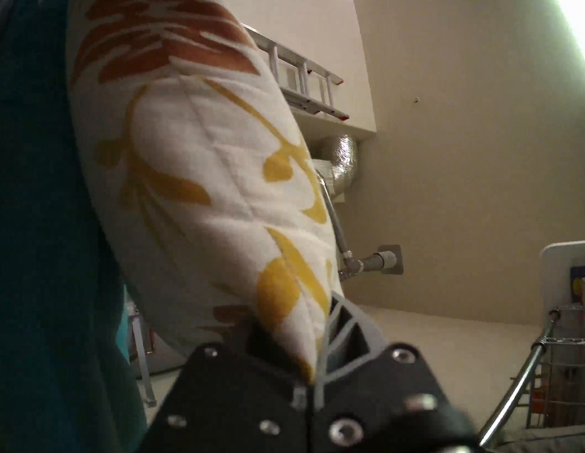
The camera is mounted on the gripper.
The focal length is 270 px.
The point at (290, 298) lies at roughly 0.08 metres from the camera.
By my estimate, the point at (379, 51) is 2.42 metres from the camera.
The estimated depth of the point at (203, 387) from the camera is 0.06 metres.
In this image, the depth of the point at (271, 60) is roughly 1.84 metres.
The z-distance from the camera to the point at (430, 60) is 2.01 metres.
From where the picture was taken, the point at (449, 195) is about 2.00 metres away.
